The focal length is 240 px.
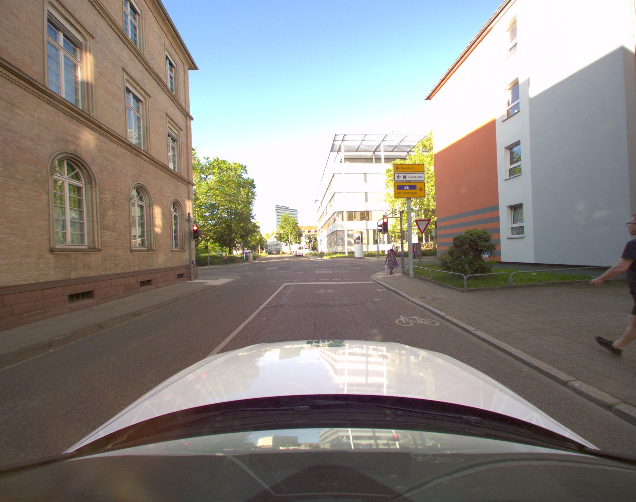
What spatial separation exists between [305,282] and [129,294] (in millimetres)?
7004

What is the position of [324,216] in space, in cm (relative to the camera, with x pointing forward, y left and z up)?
(6953, -55, 945)

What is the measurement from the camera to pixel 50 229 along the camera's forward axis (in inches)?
251

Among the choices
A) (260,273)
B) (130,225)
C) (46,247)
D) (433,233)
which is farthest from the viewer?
(433,233)

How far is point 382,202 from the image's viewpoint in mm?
47927

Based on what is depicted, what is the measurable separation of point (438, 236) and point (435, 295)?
11.1 m

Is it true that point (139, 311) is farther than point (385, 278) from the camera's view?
No

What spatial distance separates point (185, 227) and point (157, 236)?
121 inches

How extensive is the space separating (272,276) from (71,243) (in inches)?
356

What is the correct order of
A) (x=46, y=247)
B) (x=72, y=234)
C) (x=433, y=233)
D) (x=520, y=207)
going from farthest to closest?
(x=433, y=233)
(x=520, y=207)
(x=72, y=234)
(x=46, y=247)

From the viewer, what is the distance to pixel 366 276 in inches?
533

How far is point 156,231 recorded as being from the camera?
11228mm

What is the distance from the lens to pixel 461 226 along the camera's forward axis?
14.6 m

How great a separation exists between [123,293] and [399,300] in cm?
981

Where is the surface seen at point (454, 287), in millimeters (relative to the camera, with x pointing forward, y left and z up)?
(8076, -4478, -1260)

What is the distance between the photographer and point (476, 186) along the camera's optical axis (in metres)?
13.3

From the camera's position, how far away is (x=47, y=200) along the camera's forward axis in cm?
630

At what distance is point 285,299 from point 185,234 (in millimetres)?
9866

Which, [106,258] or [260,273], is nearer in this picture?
[106,258]

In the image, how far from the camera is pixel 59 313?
637cm

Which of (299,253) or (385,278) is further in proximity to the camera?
(299,253)

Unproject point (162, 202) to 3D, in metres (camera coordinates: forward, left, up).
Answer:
(11.67, 7.84, 2.30)

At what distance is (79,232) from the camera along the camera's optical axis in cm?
762
